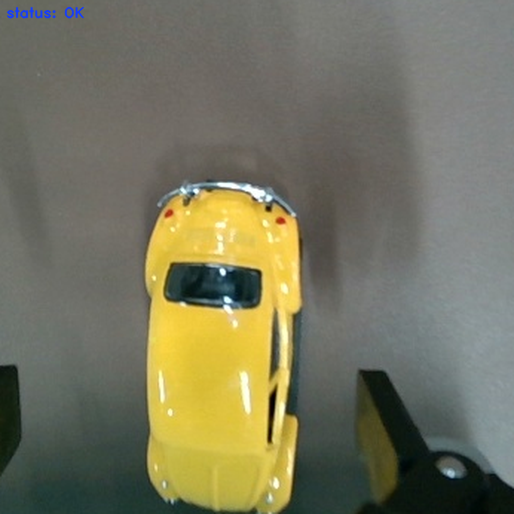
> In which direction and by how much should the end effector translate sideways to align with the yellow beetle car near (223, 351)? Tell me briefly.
Something like 0.9 centimeters right.
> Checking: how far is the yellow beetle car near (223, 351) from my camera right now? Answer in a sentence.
The camera is 15.2 centimeters from the yellow beetle car near (223, 351).
